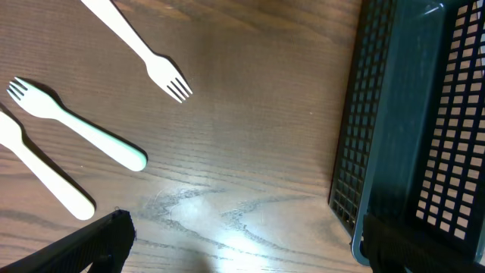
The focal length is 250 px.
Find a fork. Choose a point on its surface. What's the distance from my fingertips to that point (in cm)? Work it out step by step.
Where the fingertips would meet: at (242, 223), depth ≈ 9.5 cm
Fork: at (34, 101), depth ≈ 25.1 cm
Ahead = object depth - fingertip depth = 25.1 - 9.5 = 15.6 cm
Right of the fingertips ≈ -21.6 cm
Down from the fingertips ≈ -7.0 cm
Straight-line distance = √(ahead² + right² + down²) = √(15.6² + (-21.6)² + (-7.0)²) = 27.5 cm
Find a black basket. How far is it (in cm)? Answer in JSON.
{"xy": [410, 171], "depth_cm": 30.1}
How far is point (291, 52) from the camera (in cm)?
27.7
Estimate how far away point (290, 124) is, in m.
0.286
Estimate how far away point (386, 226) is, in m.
0.078
